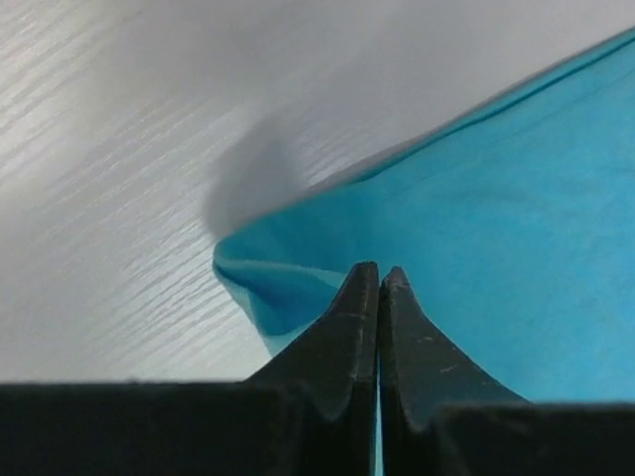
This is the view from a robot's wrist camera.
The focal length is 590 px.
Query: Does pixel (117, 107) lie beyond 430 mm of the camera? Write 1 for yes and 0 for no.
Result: 0
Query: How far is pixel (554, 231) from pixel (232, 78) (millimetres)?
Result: 148 mm
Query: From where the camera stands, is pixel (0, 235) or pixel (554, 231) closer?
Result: pixel (0, 235)
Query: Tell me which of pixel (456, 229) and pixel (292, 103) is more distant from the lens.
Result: pixel (456, 229)
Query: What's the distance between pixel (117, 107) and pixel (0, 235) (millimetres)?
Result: 55 mm
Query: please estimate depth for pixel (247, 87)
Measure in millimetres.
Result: 188 mm
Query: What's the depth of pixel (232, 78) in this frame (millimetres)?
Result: 186 mm
